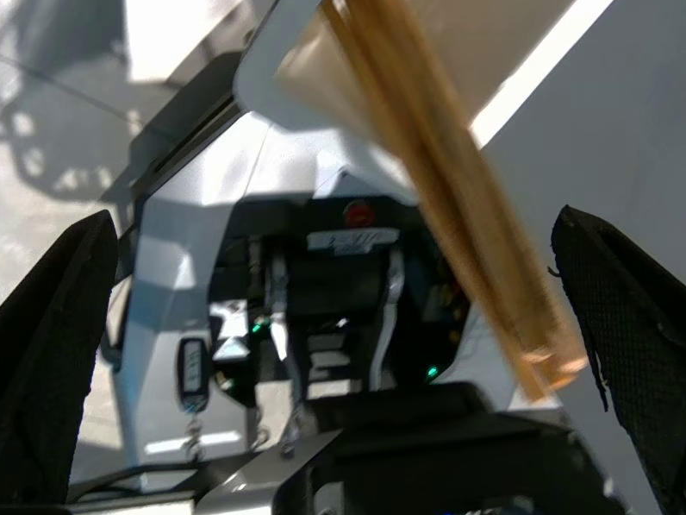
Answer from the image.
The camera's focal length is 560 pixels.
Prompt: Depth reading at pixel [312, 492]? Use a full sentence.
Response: The distance between the lens and pixel [312, 492] is 35.9 cm.

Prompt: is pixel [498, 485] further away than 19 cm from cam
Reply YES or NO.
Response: YES.

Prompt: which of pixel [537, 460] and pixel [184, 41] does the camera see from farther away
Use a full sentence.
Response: Between pixel [537, 460] and pixel [184, 41], the more distant from the lens is pixel [184, 41].

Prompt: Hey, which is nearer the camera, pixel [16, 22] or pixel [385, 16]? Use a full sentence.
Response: Pixel [16, 22] and pixel [385, 16] differ in depth, and the closer of them is pixel [385, 16].

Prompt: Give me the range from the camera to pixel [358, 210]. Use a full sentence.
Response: From the lens, pixel [358, 210] is about 57.4 cm away.

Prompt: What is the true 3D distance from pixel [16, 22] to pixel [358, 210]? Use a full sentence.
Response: The estimated distance from pixel [358, 210] to pixel [16, 22] is 45.1 cm.

